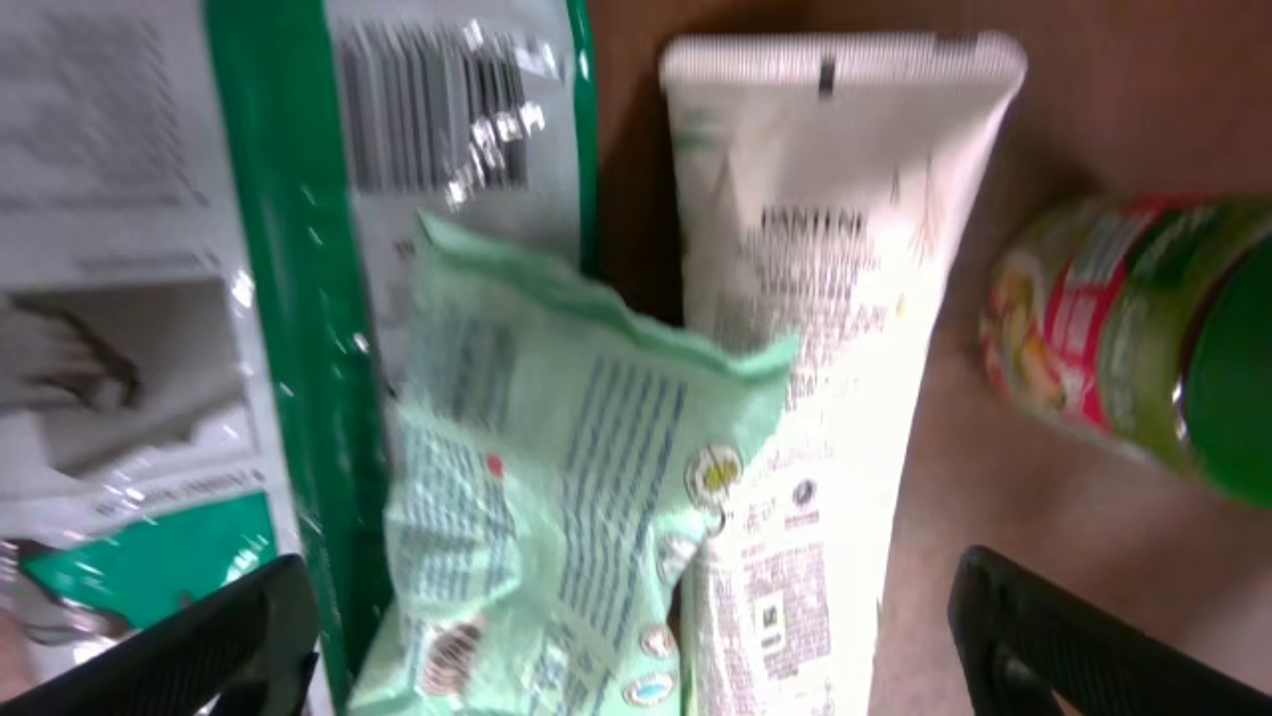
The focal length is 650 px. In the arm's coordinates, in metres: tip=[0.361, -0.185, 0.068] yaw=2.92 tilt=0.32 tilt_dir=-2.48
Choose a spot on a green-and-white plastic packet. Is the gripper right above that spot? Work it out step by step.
Green-and-white plastic packet: at (585, 414)
Spot straight below the gripper: (601, 503)
Gap right in the image ≈ -0.003 m
Gap up in the image ≈ 0.017 m
Image right, in the arm's axes = (cos(yaw), sin(yaw)) = (cos(2.92), sin(2.92)) = (-0.976, 0.220)
Image up, in the arm's axes = (-sin(yaw), cos(yaw)) = (-0.220, -0.976)
Move = gap right * image right + gap up * image up = -0.003 * (-0.976, 0.220) + 0.017 * (-0.220, -0.976) = (-0.001, -0.017) m
Goal = tip + move = (0.361, -0.185) + (-0.001, -0.017) = (0.360, -0.202) m
Distance to move = sqrt((-0.001)^2 + (-0.017)^2) = 0.017 m
Lined up (within 0.02 m)? 0.017 < 0.02, so yes
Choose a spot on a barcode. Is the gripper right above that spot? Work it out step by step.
Barcode: at (430, 80)
Spot straight below the gripper: (601, 503)
Gap right in the image ≈ -0.031 m
Gap up in the image ≈ 0.081 m
Image right, in the arm's axes = (cos(yaw), sin(yaw)) = (cos(2.92), sin(2.92)) = (-0.976, 0.220)
Image up, in the arm's axes = (-sin(yaw), cos(yaw)) = (-0.220, -0.976)
Move = gap right * image right + gap up * image up = -0.031 * (-0.976, 0.220) + 0.081 * (-0.220, -0.976) = (0.012, -0.086) m
Goal = tip + move = (0.361, -0.185) + (0.012, -0.086) = (0.373, -0.271) m
Distance to move = sqrt(0.012^2 + (-0.086)^2) = 0.087 m
Lined up (within 0.02 m)? 0.087 >= 0.02, so no
